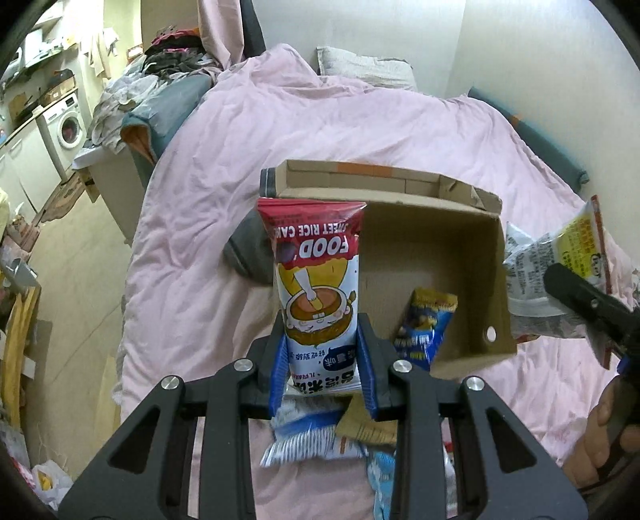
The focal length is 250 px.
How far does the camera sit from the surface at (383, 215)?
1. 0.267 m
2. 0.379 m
1
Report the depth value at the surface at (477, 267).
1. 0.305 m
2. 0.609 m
1
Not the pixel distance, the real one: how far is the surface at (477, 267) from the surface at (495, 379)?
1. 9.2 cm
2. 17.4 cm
2
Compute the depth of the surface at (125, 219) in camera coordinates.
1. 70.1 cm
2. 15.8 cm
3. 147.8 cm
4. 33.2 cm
1
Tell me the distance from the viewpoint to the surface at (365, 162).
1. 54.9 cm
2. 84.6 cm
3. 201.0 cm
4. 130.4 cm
1
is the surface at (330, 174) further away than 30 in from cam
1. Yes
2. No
2
